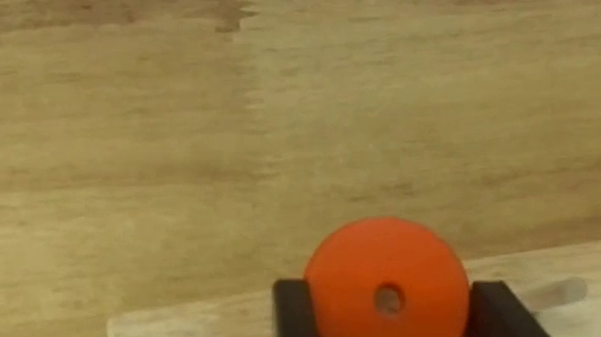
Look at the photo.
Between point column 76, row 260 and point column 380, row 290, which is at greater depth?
Point column 76, row 260
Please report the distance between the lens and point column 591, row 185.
Approximately 22.4 cm
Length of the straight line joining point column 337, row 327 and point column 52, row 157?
Approximately 9.5 cm
